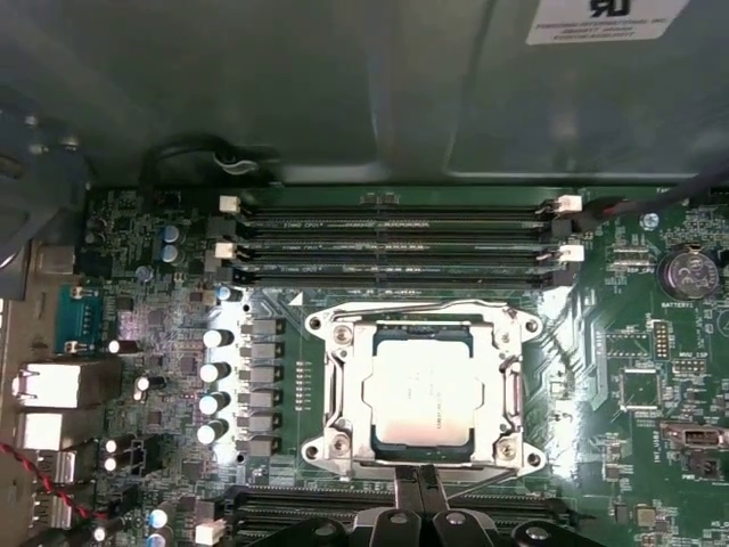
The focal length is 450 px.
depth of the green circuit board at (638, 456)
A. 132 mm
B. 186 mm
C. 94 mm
B.
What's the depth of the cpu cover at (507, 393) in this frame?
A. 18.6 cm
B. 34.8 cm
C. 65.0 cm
A.
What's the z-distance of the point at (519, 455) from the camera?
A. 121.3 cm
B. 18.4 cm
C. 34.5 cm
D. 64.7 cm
B.
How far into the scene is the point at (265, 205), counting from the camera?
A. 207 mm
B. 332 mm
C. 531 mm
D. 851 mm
A.
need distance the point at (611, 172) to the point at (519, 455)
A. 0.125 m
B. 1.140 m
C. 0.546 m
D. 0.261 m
A.
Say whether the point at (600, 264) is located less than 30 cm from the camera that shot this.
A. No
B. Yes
B.
